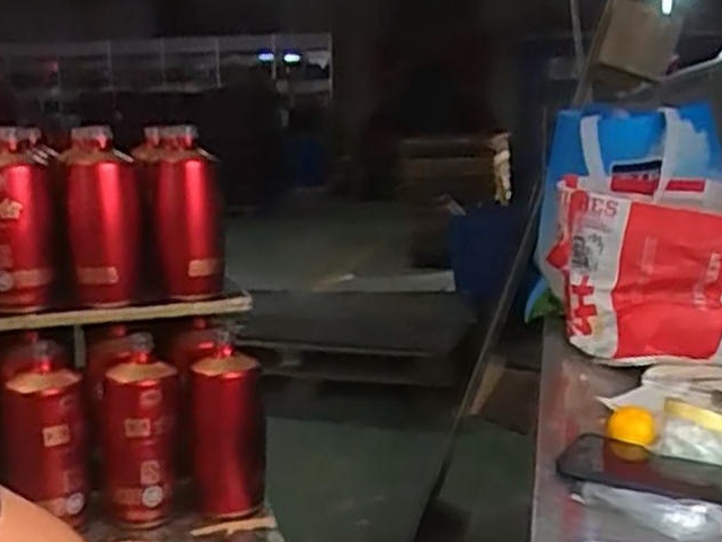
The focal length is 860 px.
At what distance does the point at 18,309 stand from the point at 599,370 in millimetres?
710

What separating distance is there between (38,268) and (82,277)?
51 millimetres

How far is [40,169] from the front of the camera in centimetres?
106.1

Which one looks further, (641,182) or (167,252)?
(641,182)

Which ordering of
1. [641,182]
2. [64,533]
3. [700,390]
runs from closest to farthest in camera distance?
[64,533] → [700,390] → [641,182]

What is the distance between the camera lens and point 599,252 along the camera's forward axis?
107.7 cm

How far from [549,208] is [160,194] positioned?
0.562 meters

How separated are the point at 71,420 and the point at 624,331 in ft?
2.303

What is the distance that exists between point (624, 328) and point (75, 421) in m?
0.694

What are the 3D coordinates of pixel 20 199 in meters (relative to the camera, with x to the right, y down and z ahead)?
(-0.405, -0.085, 1.041)

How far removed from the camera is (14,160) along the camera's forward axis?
3.465 feet

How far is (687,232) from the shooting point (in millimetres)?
1031

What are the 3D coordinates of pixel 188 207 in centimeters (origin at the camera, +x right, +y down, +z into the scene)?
(-22.0, -8.2, 111.1)

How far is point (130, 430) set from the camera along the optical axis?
0.963 metres

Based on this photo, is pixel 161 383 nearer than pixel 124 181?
Yes

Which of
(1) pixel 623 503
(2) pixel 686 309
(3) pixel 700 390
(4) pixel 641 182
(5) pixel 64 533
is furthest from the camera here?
(4) pixel 641 182

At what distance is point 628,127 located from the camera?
4.442 ft

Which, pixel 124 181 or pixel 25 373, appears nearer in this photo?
pixel 25 373

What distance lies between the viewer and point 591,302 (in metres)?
1.091

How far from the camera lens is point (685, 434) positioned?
0.743 meters

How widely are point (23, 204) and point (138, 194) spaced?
142 millimetres

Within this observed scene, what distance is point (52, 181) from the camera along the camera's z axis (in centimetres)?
107.2

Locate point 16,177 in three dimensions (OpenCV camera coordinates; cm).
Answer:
(-41.0, -11.1, 104.2)
